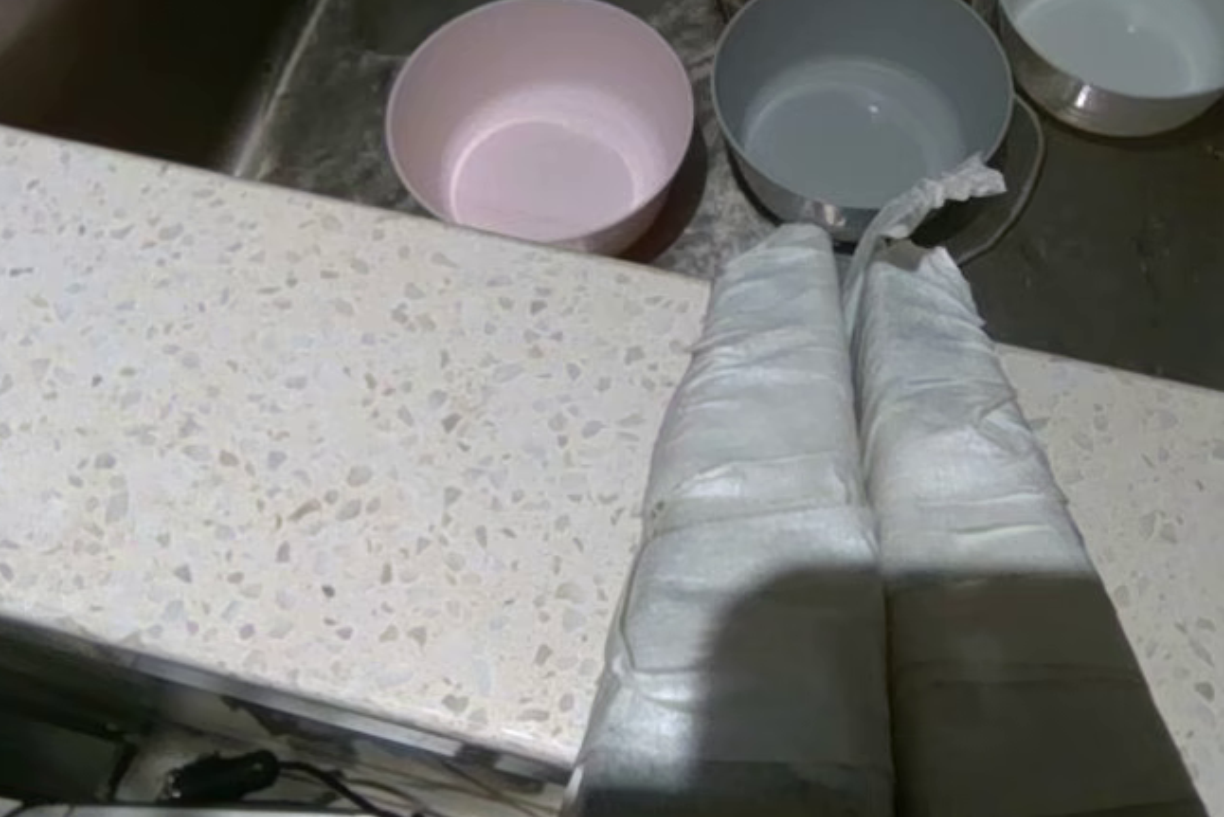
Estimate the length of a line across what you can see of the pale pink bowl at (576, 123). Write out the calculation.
Actual size ≈ 12.2 cm
Opposite edges: (394, 81), (686, 149)
Size in pixels = sqrt((686 - 394)^2 + (149 - 81)^2) = 300 px
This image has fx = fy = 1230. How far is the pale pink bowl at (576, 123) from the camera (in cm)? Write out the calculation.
Depth = focal length * actual size / size in pixels = 1230 * 12.2 / 300 = 50.0 cm
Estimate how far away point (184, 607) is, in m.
0.22
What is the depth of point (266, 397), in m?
0.24
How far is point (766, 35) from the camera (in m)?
0.52
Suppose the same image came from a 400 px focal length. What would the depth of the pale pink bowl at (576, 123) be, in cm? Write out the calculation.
Depth = focal length * actual size / size in pixels = 400 * 12.2 / 300 = 16.3 cm
